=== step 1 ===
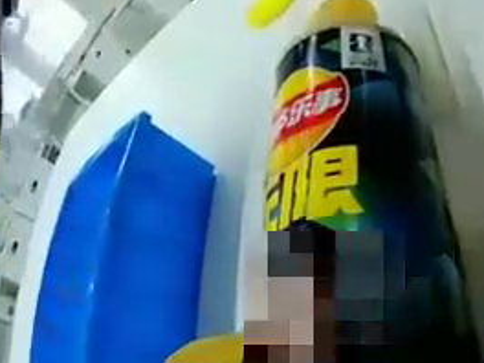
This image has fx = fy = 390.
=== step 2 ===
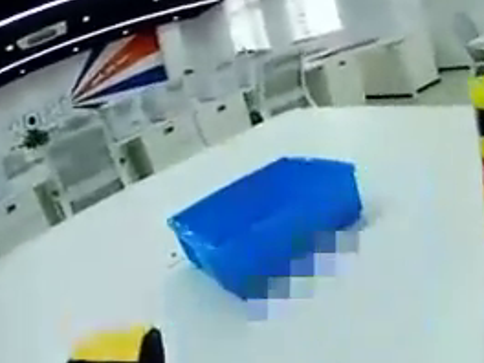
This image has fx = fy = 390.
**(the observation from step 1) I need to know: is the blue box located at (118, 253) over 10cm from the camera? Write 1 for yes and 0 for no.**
1

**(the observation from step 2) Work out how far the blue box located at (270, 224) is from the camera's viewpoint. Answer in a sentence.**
It's 47.1cm away.

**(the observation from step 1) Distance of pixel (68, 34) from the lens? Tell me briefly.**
Somewhere near 477.0cm.

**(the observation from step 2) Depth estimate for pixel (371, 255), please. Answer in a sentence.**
Its depth is about 42.9cm.

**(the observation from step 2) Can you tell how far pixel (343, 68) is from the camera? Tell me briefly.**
Maybe 315.1cm.

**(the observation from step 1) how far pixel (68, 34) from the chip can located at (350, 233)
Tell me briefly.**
About 568.1cm, straight-line.

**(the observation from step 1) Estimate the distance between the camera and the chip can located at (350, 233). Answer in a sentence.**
It's 9.6cm away.

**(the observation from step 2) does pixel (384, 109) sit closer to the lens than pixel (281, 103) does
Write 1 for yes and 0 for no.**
1

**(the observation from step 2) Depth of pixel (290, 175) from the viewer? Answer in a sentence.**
Pixel (290, 175) sits about 60.7cm away.

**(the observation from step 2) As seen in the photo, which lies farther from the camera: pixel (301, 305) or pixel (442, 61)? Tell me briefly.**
Pixel (442, 61), by depth.

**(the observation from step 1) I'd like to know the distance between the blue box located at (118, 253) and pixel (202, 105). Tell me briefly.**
21.2cm

